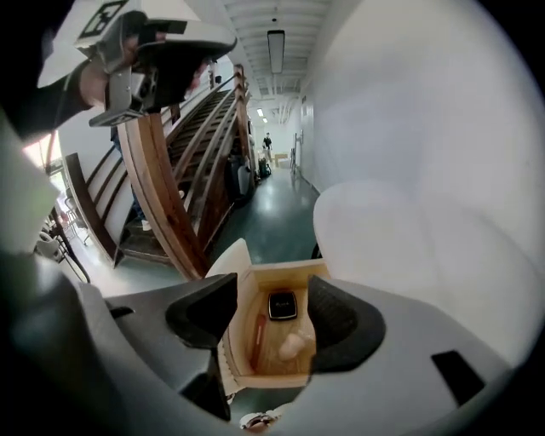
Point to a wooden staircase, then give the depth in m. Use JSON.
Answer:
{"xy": [163, 197], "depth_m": 0.512}

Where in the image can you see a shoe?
[256,420]

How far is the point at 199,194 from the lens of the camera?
3.991ft

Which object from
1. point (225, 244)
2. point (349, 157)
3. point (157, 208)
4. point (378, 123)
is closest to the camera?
point (157, 208)

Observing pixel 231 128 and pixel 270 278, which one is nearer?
pixel 270 278

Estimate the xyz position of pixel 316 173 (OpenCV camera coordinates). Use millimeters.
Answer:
(750, -752, 2149)

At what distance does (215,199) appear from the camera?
136.4cm

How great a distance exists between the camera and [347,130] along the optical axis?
39.77 inches

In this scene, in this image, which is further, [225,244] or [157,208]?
[225,244]

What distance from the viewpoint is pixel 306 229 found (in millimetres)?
1516

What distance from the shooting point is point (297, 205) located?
199.3cm

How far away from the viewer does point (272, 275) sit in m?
0.309

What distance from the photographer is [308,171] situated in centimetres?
260.9

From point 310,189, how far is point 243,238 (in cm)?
169.3

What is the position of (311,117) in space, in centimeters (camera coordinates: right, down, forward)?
(67.5, -176.8, 194.9)

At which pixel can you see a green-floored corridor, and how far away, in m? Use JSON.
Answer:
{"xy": [272, 214], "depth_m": 1.838}

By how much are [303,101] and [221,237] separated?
10.064 feet

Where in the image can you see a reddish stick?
[257,336]

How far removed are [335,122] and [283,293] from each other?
169.7cm

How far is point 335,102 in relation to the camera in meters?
1.060

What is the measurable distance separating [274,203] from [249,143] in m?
1.270

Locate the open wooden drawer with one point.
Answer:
(244,311)
